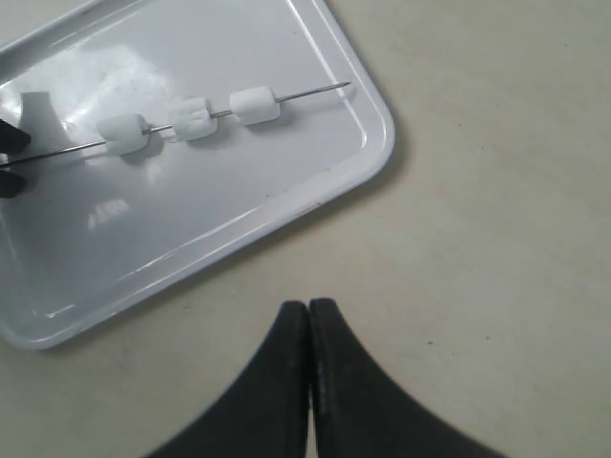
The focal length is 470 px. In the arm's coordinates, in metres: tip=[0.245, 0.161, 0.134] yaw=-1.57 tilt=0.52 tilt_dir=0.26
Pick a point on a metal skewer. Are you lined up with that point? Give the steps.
Metal skewer: at (223, 114)
Where the gripper would land: (341, 304)
Offset right in the image: about -0.075 m
Offset up in the image: about 0.118 m
Image right, in the arm's axes = (cos(yaw), sin(yaw)) = (cos(-1.57), sin(-1.57)) = (0.001, -1.000)
Image up, in the arm's axes = (-sin(yaw), cos(yaw)) = (1.000, 0.001)
Move = offset right * image right + offset up * image up = -0.075 * (0.001, -1.000) + 0.118 * (1.000, 0.001) = (0.118, 0.075) m
New position = tip + move = (0.245, 0.161) + (0.118, 0.075) = (0.363, 0.236) m
Distance to move = sqrt(0.118^2 + 0.075^2) = 0.140 m
Lined up (within 0.02 m)? 0.140 >= 0.02, so no
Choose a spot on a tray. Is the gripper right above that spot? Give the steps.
Tray: at (105, 231)
Where the gripper would land: (341, 304)
Offset right in the image: about -0.151 m
Offset up in the image: about 0.043 m
Image right, in the arm's axes = (cos(yaw), sin(yaw)) = (cos(-1.57), sin(-1.57)) = (0.001, -1.000)
Image up, in the arm's axes = (-sin(yaw), cos(yaw)) = (1.000, 0.001)
Move = offset right * image right + offset up * image up = -0.151 * (0.001, -1.000) + 0.043 * (1.000, 0.001) = (0.043, 0.151) m
New position = tip + move = (0.245, 0.161) + (0.043, 0.151) = (0.288, 0.312) m
Distance to move = sqrt(0.043^2 + 0.151^2) = 0.157 m
Lined up (within 0.02 m)? 0.157 >= 0.02, so no
